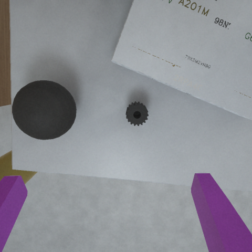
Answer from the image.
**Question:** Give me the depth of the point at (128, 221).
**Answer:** 98.4 cm

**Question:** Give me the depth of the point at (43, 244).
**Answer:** 102.1 cm

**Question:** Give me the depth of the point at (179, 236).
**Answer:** 99.4 cm

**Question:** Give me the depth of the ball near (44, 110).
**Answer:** 18.4 cm

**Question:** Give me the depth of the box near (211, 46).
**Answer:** 20.3 cm

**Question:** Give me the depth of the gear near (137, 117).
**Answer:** 22.5 cm

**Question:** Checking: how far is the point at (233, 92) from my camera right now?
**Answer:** 21.1 cm

